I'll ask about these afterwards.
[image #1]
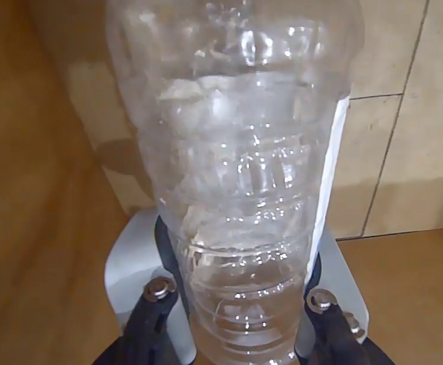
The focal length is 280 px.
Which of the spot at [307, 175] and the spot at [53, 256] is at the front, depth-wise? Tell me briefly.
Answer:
The spot at [307, 175], by the look of it.
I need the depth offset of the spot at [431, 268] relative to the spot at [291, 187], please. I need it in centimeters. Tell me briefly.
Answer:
by 9.9 centimeters
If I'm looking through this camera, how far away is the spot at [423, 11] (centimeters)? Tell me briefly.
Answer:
Approximately 13.5 centimeters.
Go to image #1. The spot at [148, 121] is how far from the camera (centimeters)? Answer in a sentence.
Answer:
The depth is 7.8 centimeters.
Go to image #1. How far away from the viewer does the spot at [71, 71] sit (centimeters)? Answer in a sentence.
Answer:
It's roughly 14.5 centimeters from the lens.
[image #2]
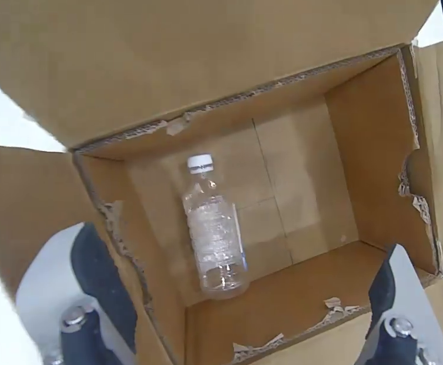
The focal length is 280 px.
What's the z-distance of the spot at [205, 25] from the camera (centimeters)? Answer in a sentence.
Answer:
I'd say 18.1 centimeters.
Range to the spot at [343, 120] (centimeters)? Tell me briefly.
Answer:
Close to 37.8 centimeters.
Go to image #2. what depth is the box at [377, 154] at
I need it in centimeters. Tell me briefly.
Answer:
Roughly 32.3 centimeters from the viewpoint.
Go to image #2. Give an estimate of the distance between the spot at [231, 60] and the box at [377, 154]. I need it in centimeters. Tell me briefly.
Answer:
Close to 21.5 centimeters.
